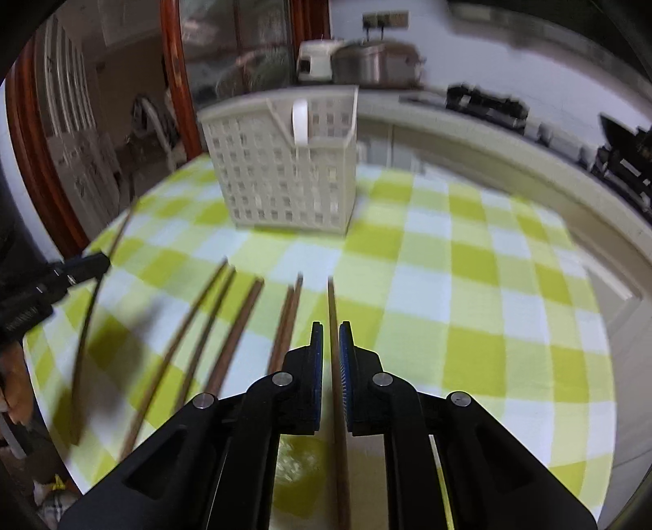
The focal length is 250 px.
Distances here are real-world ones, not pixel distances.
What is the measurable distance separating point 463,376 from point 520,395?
58 mm

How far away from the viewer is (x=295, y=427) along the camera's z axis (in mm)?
61

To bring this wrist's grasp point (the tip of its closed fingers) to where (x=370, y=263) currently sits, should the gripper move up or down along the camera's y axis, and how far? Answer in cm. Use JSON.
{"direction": "up", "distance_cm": 4.3}

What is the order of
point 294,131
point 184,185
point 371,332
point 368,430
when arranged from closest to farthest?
1. point 368,430
2. point 371,332
3. point 294,131
4. point 184,185

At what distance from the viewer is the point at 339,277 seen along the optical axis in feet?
0.767

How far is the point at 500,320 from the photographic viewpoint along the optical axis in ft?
0.608

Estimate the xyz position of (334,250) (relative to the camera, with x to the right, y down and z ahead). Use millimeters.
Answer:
(7, -20, 260)

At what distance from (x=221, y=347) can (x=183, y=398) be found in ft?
0.180

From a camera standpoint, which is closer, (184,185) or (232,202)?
(232,202)

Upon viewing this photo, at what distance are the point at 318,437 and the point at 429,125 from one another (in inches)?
20.23

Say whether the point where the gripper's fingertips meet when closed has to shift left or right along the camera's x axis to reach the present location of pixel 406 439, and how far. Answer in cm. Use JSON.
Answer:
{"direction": "right", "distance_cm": 1.8}

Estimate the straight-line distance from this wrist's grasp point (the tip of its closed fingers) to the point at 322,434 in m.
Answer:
0.071

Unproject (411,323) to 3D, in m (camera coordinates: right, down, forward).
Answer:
(0.068, 0.043, 0.194)

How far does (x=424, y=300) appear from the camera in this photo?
8.21 inches

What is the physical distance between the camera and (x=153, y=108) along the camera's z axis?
1.360 meters

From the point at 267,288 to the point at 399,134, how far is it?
46.9 centimetres

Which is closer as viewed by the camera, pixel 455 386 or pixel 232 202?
pixel 455 386

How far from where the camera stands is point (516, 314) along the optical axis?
18.7 centimetres

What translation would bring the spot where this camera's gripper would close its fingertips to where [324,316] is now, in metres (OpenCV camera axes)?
(-0.004, 0.002, 0.075)

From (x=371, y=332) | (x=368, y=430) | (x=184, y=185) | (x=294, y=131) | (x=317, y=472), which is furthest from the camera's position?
(x=184, y=185)

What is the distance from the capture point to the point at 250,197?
258 mm

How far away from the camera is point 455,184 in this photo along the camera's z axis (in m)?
0.362

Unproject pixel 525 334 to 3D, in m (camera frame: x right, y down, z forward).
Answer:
(0.180, 0.058, 0.171)

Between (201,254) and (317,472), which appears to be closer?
(317,472)

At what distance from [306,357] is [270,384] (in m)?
0.021

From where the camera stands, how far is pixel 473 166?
40.1 centimetres
